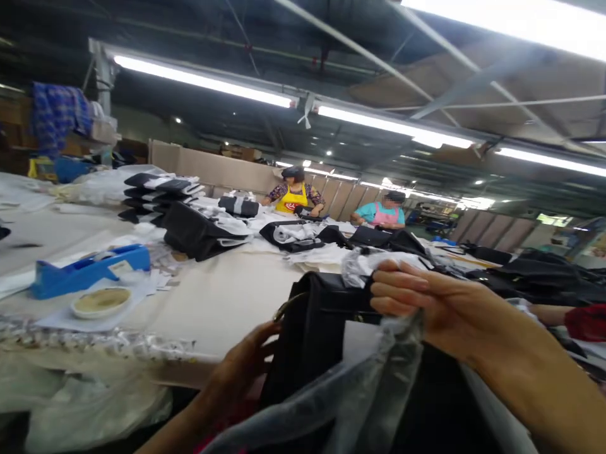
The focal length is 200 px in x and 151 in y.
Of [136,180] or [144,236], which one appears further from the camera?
[136,180]

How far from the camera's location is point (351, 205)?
3.521 meters

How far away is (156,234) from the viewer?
0.821 m

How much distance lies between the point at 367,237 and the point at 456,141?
43.82 inches

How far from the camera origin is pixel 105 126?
1.230 m

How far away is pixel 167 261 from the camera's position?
2.153 ft

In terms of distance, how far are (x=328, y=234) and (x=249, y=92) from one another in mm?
1267

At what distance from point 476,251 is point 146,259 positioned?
277.9cm

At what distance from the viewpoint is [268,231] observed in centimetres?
99.2

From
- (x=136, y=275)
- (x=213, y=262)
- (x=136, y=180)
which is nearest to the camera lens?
(x=136, y=275)

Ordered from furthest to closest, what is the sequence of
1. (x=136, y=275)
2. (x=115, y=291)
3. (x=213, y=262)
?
(x=213, y=262) → (x=136, y=275) → (x=115, y=291)

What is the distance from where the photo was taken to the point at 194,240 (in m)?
0.645

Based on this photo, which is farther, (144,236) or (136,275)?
(144,236)

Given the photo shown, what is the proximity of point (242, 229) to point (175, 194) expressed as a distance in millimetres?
525

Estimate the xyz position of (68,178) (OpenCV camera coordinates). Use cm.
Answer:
(-202.3, -55.9, 160.9)

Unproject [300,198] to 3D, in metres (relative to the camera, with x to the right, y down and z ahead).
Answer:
(-0.025, -0.352, 1.839)

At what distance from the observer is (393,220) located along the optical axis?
229.1 cm

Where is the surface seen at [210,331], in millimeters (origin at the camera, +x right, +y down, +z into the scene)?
(-207, 307, 433)

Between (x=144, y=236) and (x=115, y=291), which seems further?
(x=144, y=236)

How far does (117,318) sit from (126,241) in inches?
17.78

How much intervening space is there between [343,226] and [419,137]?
104.1 cm

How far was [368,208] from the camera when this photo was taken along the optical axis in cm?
234.2

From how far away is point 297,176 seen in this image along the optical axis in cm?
188.7
